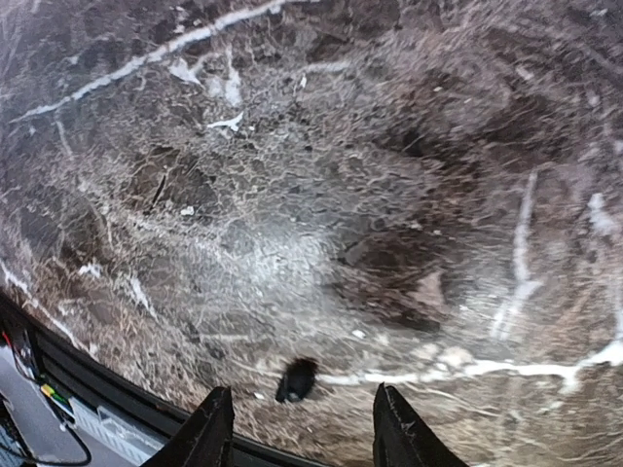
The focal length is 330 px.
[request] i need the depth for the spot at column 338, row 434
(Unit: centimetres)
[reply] The spot at column 338, row 434 sits about 15.7cm away.
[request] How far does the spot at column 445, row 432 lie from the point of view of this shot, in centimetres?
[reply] I'd say 13.8cm.
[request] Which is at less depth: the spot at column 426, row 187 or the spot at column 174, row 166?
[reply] That would be the spot at column 426, row 187.
